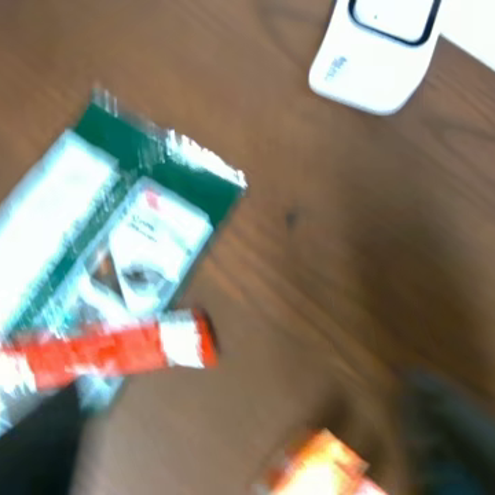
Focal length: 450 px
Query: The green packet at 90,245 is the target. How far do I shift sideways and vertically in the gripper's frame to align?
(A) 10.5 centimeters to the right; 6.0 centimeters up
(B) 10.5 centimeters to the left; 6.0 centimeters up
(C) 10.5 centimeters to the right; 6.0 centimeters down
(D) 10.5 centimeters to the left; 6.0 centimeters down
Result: D
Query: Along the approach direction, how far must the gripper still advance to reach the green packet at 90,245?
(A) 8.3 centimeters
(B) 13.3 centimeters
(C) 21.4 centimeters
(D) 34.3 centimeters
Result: C
